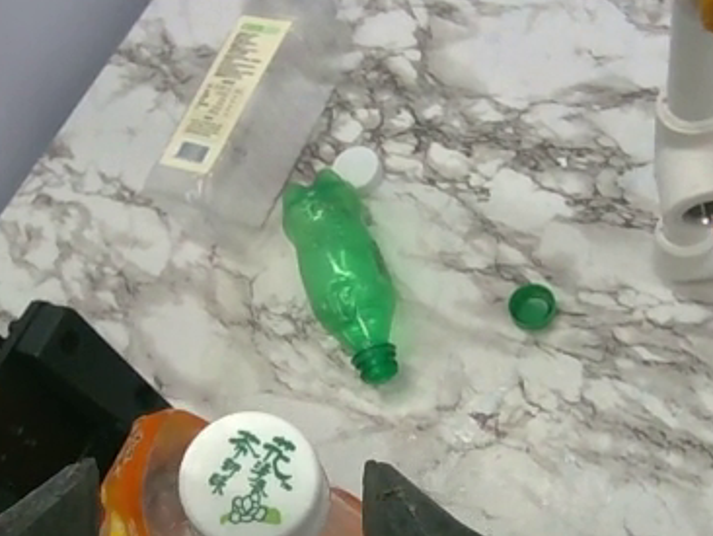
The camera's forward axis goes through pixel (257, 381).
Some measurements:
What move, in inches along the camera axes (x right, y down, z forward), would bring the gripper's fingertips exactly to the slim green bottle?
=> (2.7, -3.3, 14.8)
